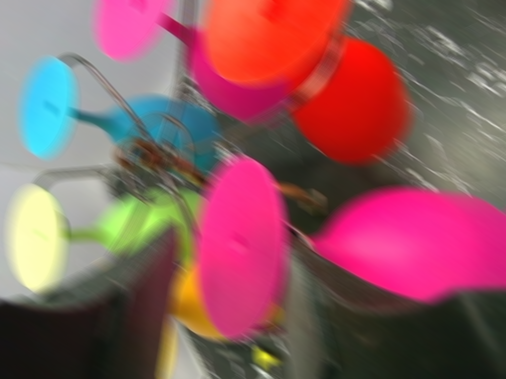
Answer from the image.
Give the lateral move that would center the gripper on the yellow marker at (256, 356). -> Right: 4.3 cm
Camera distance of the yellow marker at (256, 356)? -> 49.4 cm
